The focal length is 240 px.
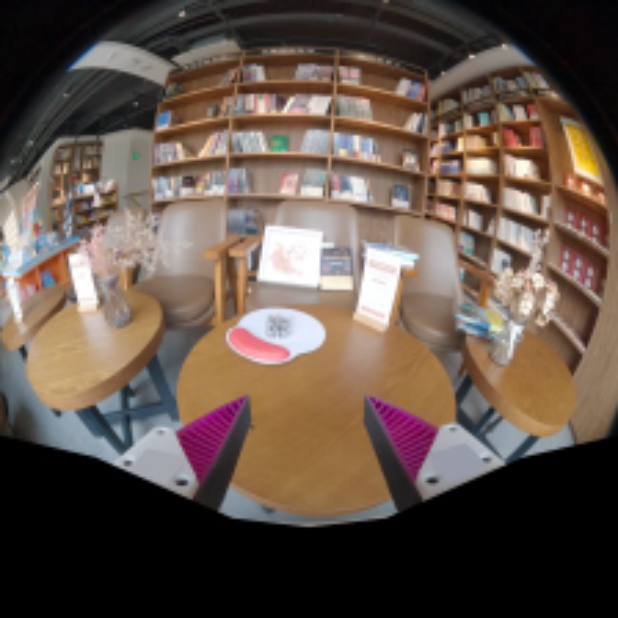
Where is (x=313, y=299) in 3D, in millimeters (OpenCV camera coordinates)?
(17, -38, 1053)

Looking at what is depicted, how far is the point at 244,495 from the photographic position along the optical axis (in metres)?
0.269

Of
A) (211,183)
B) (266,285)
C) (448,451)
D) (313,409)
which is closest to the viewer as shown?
(448,451)

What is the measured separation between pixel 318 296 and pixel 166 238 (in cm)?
93.5

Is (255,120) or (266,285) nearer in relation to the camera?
(266,285)

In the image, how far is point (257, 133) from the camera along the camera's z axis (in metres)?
1.639

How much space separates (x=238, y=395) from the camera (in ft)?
1.388

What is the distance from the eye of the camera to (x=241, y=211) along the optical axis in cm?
200.2

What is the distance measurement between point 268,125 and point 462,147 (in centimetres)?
259.6

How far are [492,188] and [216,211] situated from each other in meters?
3.040

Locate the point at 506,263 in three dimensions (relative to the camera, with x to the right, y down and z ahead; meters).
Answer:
(2.079, -0.470, 1.863)

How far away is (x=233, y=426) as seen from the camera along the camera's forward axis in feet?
0.369

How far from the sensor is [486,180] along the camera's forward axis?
6.741ft

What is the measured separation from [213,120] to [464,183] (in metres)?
3.057

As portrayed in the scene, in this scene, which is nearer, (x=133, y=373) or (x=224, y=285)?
(x=133, y=373)

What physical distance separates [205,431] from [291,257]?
113.0 centimetres

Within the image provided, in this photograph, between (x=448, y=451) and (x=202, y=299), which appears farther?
(x=202, y=299)

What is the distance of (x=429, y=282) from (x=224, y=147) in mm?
1966

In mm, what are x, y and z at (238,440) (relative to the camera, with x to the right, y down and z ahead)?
(-40, 74, 117)

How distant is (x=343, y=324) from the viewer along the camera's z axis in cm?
69.5

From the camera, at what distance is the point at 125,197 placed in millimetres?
3978

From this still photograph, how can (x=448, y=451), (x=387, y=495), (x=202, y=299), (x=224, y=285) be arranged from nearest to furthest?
(x=448, y=451)
(x=387, y=495)
(x=202, y=299)
(x=224, y=285)

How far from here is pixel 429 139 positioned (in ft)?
5.153
